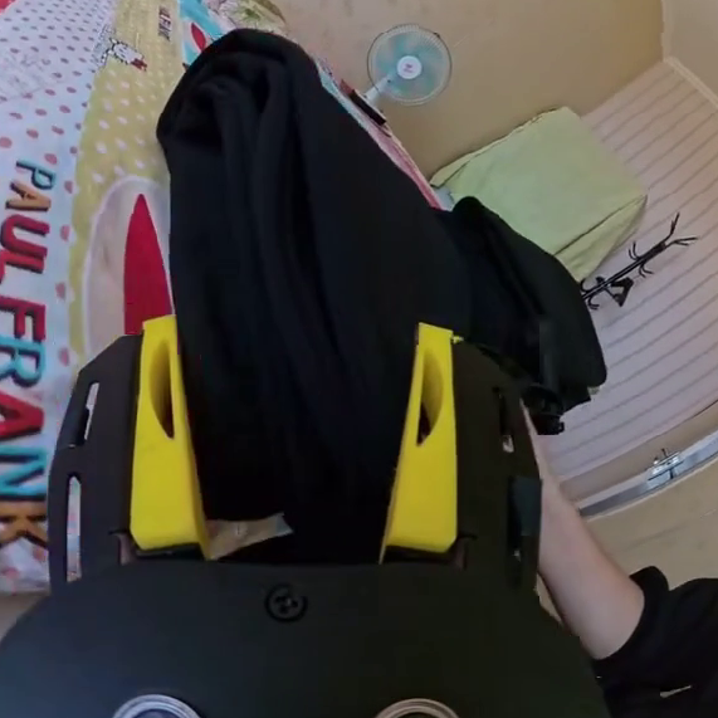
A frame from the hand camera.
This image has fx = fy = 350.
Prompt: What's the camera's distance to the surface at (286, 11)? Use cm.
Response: around 99.4 centimetres

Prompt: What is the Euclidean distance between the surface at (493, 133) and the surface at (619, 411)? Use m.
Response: around 1.969 metres

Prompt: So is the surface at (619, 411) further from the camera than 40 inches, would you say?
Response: yep

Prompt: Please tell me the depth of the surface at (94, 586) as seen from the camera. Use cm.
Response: around 4.3 centimetres

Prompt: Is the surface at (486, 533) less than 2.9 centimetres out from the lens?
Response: nope

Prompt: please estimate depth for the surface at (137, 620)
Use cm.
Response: around 4.1 centimetres

